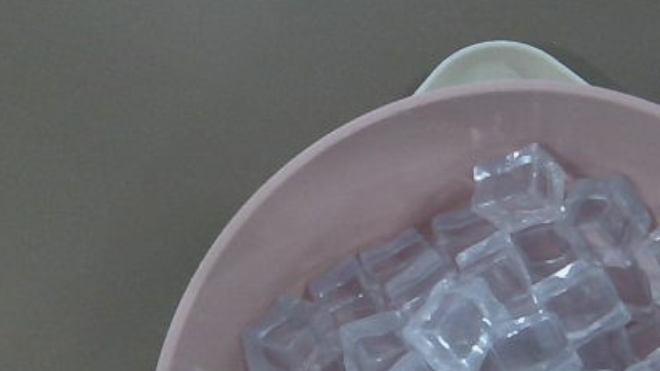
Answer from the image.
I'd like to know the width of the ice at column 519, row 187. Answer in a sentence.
Edge to edge, the ice at column 519, row 187 spans 3.1 cm.
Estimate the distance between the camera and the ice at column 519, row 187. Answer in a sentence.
From the viewpoint of this photo, the ice at column 519, row 187 is 24.5 cm away.
